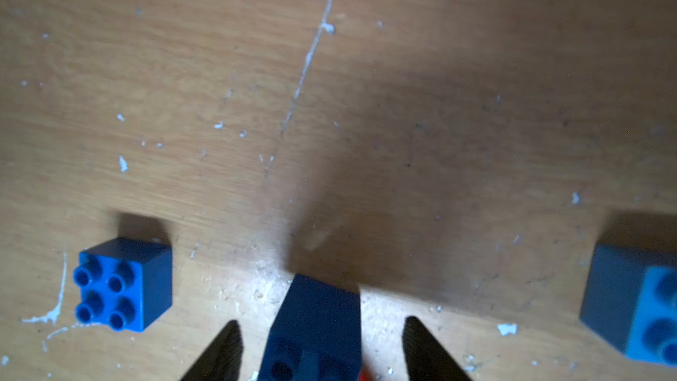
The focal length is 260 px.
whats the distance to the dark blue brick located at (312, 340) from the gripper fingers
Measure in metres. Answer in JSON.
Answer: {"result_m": 0.011}
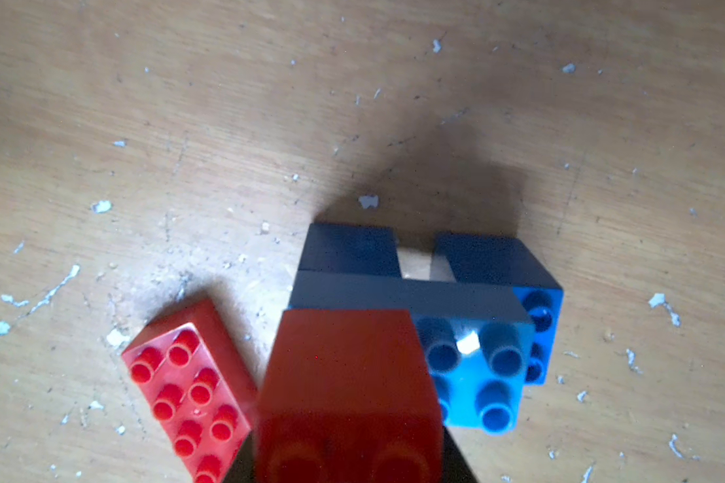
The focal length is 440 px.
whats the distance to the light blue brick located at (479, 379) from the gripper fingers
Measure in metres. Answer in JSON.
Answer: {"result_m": 0.041}
